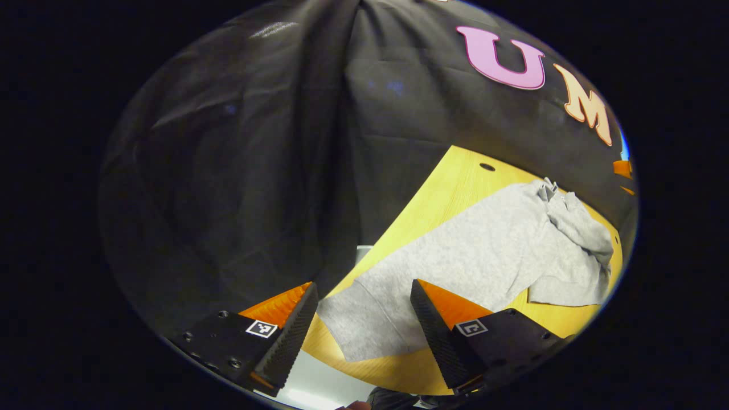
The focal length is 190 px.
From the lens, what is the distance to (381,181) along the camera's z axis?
0.778m

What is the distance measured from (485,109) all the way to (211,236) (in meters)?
0.869

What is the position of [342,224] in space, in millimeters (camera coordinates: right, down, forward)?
(-92, 83, 776)

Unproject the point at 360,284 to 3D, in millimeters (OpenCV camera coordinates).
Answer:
(-3, 89, 171)

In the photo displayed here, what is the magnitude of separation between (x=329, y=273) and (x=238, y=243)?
1.564ft

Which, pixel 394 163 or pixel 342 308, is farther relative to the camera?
pixel 394 163

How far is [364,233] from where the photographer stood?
3.438ft

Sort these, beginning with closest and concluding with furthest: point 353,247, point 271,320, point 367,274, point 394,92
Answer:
point 271,320 < point 367,274 < point 394,92 < point 353,247

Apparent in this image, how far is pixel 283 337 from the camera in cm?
6.2

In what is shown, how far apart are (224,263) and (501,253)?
56.2 cm

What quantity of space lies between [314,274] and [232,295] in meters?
0.334

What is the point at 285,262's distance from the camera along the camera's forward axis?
0.478 m

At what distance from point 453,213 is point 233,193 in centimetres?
41.9

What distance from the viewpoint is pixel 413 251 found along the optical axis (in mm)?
208

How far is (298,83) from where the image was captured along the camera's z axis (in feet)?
0.968

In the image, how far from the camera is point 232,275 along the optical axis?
356mm

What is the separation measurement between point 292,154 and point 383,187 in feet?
1.597

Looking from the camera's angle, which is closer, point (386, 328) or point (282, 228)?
point (386, 328)

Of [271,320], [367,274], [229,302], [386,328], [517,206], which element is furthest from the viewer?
[229,302]

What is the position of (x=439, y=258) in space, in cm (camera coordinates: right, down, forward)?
(9.1, 7.0, 19.8)

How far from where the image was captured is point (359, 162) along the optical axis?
739mm

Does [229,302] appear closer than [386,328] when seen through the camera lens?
No

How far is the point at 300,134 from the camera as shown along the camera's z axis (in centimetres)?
38.3
